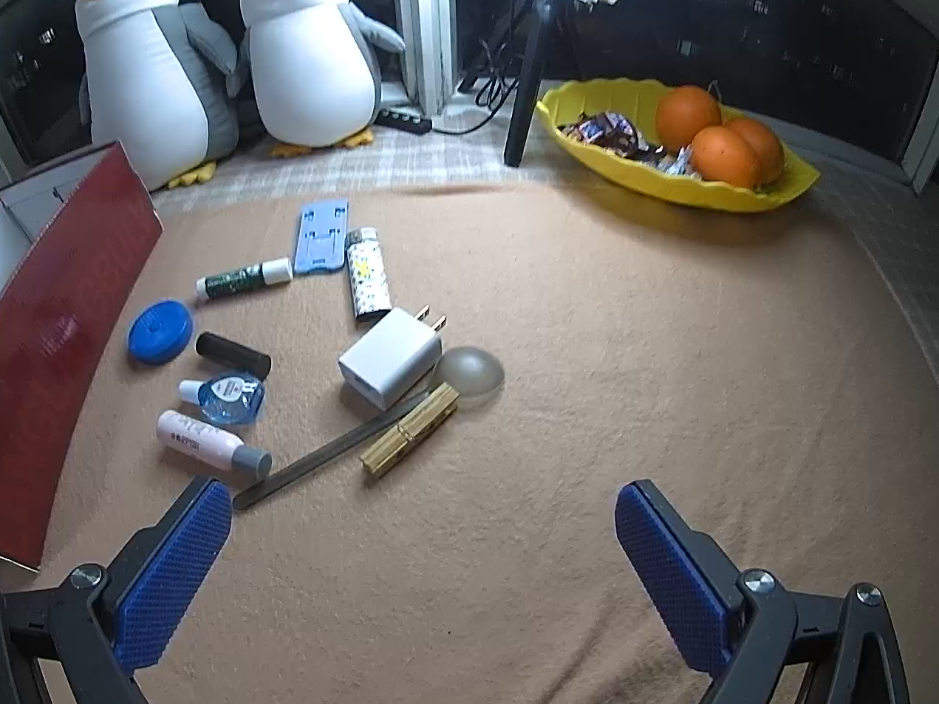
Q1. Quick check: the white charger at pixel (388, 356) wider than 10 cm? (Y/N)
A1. N.

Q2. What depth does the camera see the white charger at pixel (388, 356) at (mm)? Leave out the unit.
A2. 239

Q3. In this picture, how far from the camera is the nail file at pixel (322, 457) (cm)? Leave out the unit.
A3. 22.8

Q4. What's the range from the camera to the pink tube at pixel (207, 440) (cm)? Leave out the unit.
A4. 21.8

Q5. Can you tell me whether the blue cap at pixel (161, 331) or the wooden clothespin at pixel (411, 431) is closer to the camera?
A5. wooden clothespin

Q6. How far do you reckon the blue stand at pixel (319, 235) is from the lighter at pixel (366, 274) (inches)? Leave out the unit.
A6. 2.5

